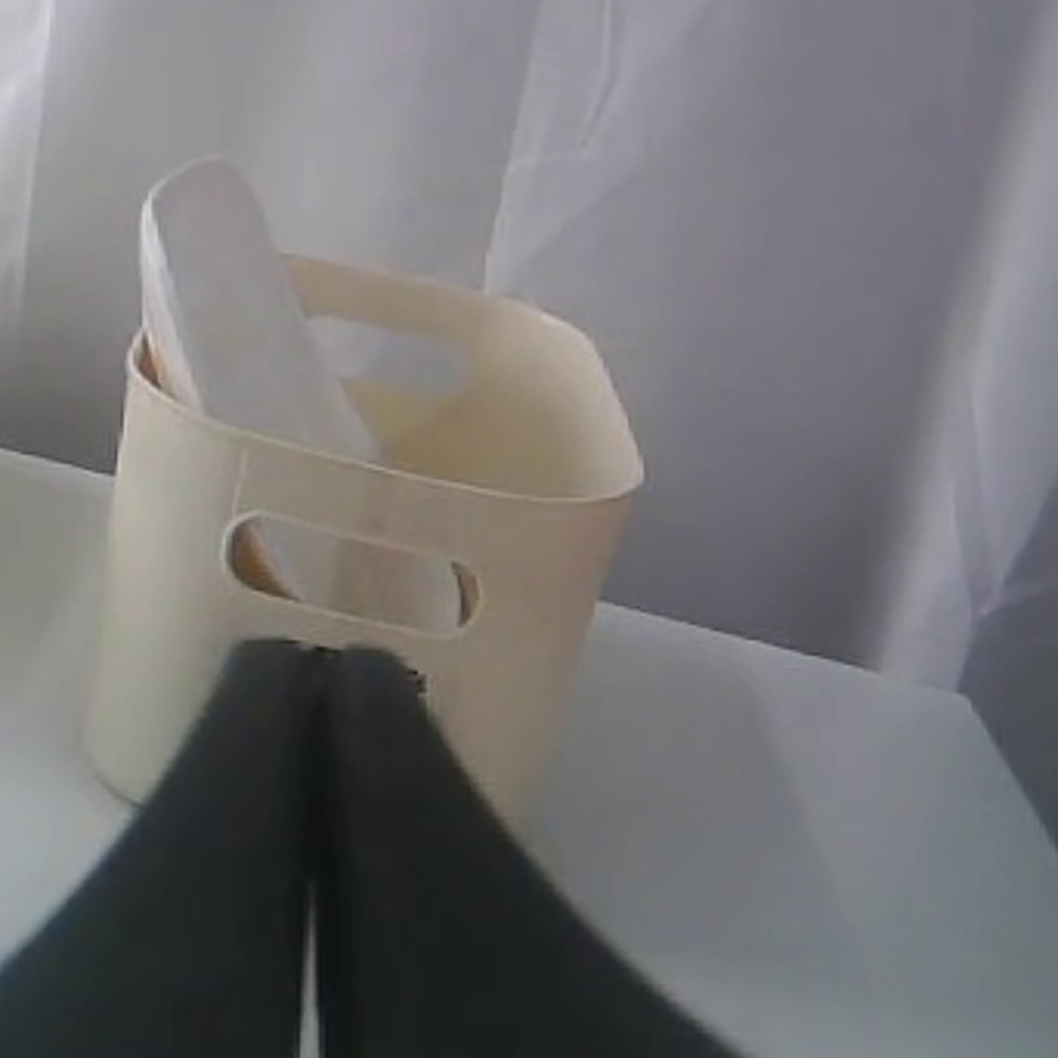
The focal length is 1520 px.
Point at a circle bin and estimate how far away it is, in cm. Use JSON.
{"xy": [536, 434], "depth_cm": 67.1}
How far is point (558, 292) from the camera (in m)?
0.787
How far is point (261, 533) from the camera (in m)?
0.471
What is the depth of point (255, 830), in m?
0.087
